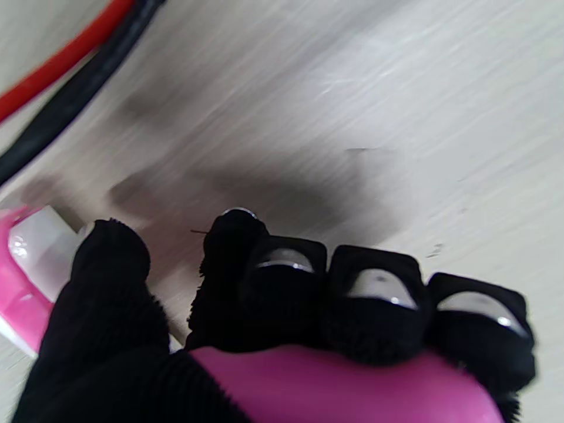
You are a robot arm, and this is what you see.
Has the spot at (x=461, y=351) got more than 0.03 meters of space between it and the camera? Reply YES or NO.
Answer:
YES
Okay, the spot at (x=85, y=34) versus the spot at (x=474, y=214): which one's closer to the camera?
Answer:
spot at (x=85, y=34)
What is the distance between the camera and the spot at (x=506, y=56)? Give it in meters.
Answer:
0.116
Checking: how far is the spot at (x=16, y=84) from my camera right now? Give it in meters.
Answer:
0.108
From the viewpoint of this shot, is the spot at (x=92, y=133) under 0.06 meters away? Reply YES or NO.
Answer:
NO
